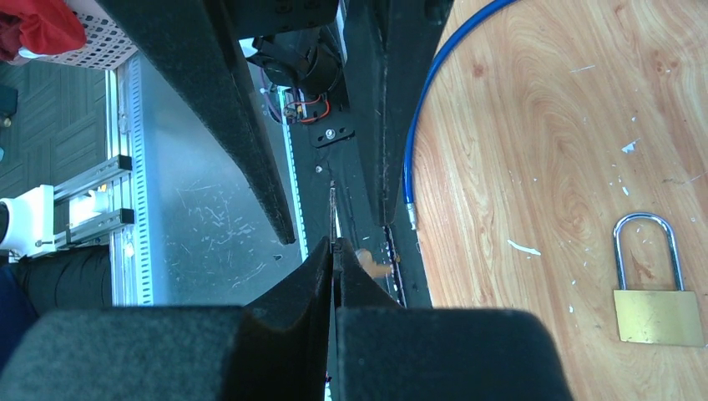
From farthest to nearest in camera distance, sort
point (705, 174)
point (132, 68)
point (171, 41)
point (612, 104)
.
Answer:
1. point (132, 68)
2. point (612, 104)
3. point (705, 174)
4. point (171, 41)

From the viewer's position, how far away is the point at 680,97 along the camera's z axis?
0.330 metres

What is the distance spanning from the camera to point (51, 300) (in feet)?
2.524

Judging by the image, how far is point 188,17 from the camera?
7.2 centimetres

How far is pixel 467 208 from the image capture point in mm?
409

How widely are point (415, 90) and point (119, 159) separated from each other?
0.769 m

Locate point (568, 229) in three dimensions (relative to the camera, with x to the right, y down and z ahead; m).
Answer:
(0.220, 0.031, 0.360)

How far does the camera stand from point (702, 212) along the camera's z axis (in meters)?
0.315

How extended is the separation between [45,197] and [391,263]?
81.7 cm

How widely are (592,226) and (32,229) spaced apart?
3.363 feet

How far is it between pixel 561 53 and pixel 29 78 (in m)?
4.001

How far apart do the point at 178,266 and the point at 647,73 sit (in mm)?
691

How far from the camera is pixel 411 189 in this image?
437 mm

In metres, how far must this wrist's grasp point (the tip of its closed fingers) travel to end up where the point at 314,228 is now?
0.352

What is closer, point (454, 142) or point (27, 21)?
point (454, 142)

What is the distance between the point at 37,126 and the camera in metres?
2.820

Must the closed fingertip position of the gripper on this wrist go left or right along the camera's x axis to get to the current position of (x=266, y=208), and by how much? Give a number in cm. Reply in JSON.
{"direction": "left", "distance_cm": 2.1}

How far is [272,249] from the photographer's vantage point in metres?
0.528

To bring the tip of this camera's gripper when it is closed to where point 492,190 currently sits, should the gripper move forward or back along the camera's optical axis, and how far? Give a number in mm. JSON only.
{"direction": "forward", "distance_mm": 249}

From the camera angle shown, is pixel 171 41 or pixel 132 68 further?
pixel 132 68

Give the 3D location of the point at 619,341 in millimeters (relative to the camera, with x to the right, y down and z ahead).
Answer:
(250, 133, 331)

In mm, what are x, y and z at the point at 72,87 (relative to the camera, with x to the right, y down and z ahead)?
(-2050, -817, 2616)

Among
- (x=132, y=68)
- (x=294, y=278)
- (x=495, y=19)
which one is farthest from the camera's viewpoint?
(x=132, y=68)

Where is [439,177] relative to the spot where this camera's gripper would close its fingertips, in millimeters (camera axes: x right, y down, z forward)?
(112, -44, 278)

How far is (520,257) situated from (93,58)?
83.8 centimetres

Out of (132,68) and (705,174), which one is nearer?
(705,174)

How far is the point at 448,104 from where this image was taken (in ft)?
1.419
